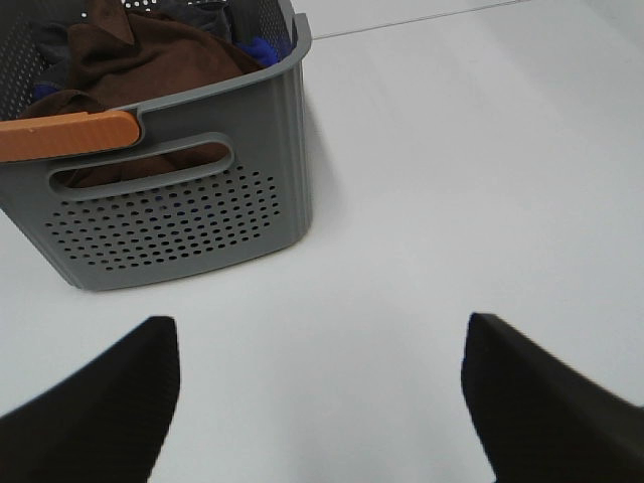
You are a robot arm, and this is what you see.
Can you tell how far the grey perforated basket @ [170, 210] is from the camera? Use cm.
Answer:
Approximately 36.7 cm.
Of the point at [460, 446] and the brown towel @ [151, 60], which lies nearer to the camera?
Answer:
It looks like the point at [460, 446] is nearer.
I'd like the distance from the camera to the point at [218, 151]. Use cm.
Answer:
Approximately 34.8 cm.
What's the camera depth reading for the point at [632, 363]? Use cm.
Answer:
Maybe 37.0 cm.
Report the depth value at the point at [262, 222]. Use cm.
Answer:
About 41.0 cm from the camera.
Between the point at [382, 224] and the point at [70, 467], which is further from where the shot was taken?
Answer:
The point at [382, 224] is the more distant one.
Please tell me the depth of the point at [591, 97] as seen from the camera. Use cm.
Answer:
The camera is 58.5 cm from the point at [591, 97].
